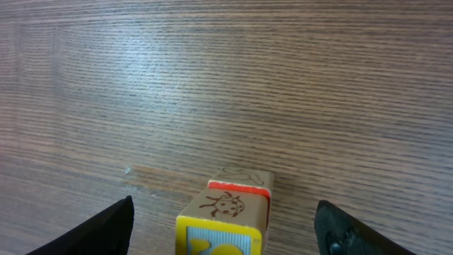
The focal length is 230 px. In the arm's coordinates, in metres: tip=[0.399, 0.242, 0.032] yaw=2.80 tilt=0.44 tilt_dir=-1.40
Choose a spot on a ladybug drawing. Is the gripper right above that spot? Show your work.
Ladybug drawing: at (228, 205)
Spot straight below the gripper: (223, 211)
Gap right in the image ≈ 0.003 m
Gap up in the image ≈ 0.005 m
Image right, in the arm's axes = (cos(yaw), sin(yaw)) = (cos(2.80), sin(2.80)) = (-0.942, 0.335)
Image up, in the arm's axes = (-sin(yaw), cos(yaw)) = (-0.335, -0.942)
Move = gap right × image right + gap up × image up = 0.003 × (-0.942, 0.335) + 0.005 × (-0.335, -0.942) = (-0.005, -0.004) m
Target = tip + move = (0.399, 0.242) + (-0.005, -0.004) = (0.394, 0.238) m
Length of the move = √((-0.005)² + (-0.004)²) = 0.006 m
Lined up (within 0.02 m)? 0.006 < 0.02, so yes
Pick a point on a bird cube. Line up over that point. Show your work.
Bird cube: at (222, 219)
Spot straight below the gripper: (223, 211)
Gap right in the image ≈ 0.004 m
Gap up in the image ≈ 0.005 m (as if seen from straight overhead; perspective puts the point's pixel below the landing spot)
Image right, in the arm's axes = (cos(yaw), sin(yaw)) = (cos(2.80), sin(2.80)) = (-0.942, 0.335)
Image up, in the arm's axes = (-sin(yaw), cos(yaw)) = (-0.335, -0.942)
Move = gap right × image right + gap up × image up = 0.004 × (-0.942, 0.335) + 0.005 × (-0.335, -0.942) = (-0.005, -0.003) m
Target = tip + move = (0.399, 0.242) + (-0.005, -0.003) = (0.394, 0.239) m
Length of the move = √((-0.005)² + (-0.003)²) = 0.006 m
Already lined up (within 0.02 m)? 0.006 < 0.02, so yes
